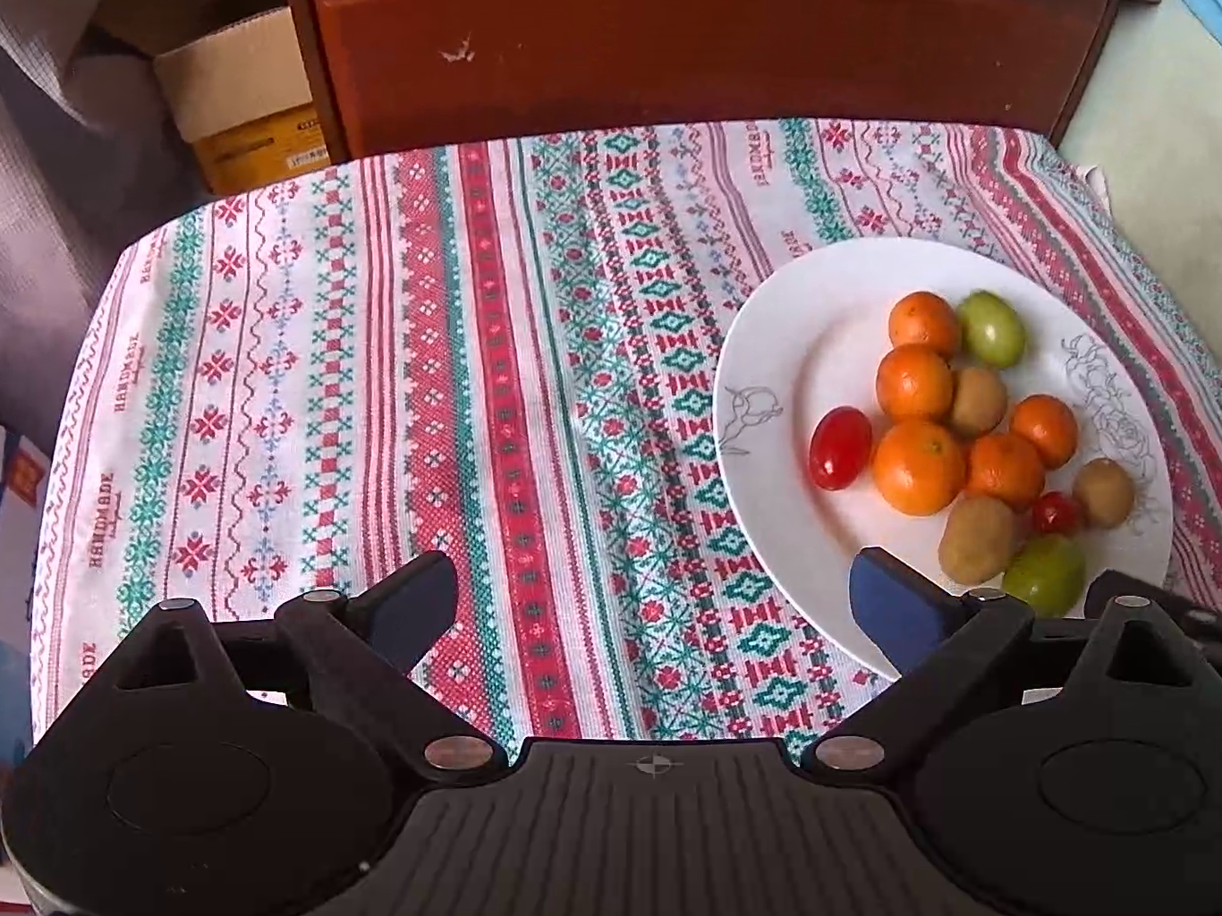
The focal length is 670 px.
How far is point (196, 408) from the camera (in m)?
0.23
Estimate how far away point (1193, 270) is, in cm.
29.9
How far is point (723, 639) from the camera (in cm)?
20.0
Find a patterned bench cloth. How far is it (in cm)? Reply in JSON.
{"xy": [334, 375], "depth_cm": 24.4}
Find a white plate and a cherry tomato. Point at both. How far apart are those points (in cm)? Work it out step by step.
White plate: at (806, 343), depth: about 25.7 cm
Cherry tomato: at (841, 444), depth: about 21.9 cm
Gap across the image: about 3.7 cm
Depth gap = 25.7 - 21.9 = 3.8 cm
Distance = sqrt(gap across the image^2 + depth gap^2) = sqrt(3.7^2 + 3.8^2) = 5.3 cm
